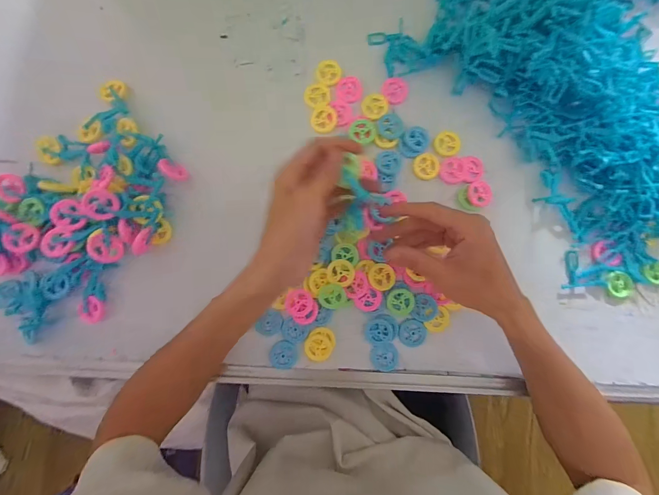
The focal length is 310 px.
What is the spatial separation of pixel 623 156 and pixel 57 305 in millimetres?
610

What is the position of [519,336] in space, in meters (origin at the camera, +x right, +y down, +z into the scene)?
(0.165, 0.077, 0.266)

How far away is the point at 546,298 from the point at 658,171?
172 millimetres

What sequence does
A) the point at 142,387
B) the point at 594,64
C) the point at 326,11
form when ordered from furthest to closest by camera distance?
the point at 326,11 > the point at 594,64 > the point at 142,387

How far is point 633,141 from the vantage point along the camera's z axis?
1.050ft

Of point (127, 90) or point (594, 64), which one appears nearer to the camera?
point (594, 64)

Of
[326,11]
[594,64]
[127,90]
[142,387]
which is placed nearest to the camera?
[142,387]

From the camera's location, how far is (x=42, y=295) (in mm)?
324

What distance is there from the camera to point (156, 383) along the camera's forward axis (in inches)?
10.70

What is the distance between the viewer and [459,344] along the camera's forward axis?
382mm

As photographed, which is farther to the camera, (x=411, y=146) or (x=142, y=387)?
(x=411, y=146)

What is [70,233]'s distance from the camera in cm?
31.1

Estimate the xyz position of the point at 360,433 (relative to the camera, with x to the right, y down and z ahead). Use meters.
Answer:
(0.039, 0.234, 0.387)

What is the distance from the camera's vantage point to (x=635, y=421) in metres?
0.889

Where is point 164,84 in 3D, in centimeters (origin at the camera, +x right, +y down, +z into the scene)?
(-18.7, -18.5, 34.9)

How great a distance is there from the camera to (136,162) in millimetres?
324

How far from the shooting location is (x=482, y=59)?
1.071ft

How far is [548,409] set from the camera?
299 millimetres

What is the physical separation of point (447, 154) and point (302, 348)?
10.70 inches

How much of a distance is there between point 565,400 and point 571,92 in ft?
0.999

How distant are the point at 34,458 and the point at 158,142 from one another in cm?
117.4

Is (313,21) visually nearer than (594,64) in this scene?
No

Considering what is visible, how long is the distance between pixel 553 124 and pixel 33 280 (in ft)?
1.928
